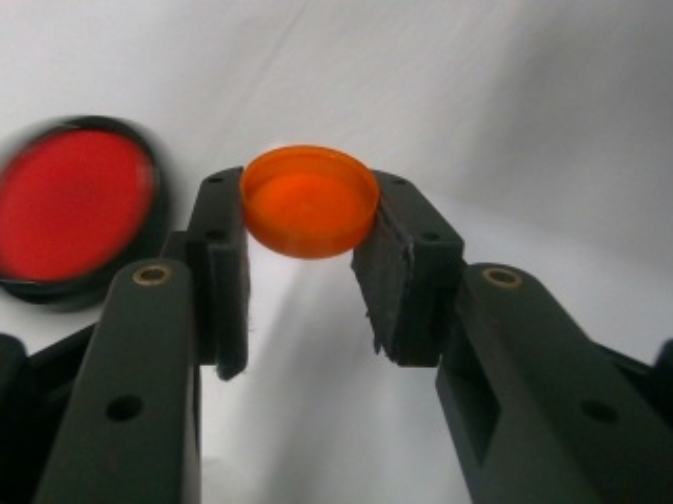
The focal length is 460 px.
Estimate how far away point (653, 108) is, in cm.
14.1
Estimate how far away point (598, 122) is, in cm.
14.2
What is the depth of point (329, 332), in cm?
12.8
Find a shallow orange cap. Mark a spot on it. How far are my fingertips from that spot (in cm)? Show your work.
Where the fingertips would meet: at (291, 232), depth ≈ 10.8 cm
Shallow orange cap: at (310, 200), depth ≈ 8.4 cm
Ahead = object depth - fingertip depth = 8.4 - 10.8 = -2.4 cm
Right of the fingertips ≈ 0.2 cm
Down from the fingertips ≈ -0.5 cm
Total distance = √(ahead² + right² + down²) = √((-2.4)² + 0.2² + (-0.5)²) = 2.5 cm
